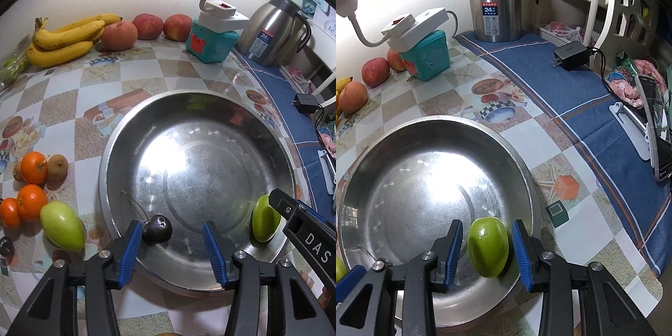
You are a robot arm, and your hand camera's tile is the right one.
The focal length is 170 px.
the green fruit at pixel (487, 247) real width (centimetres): 4
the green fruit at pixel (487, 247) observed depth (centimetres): 13
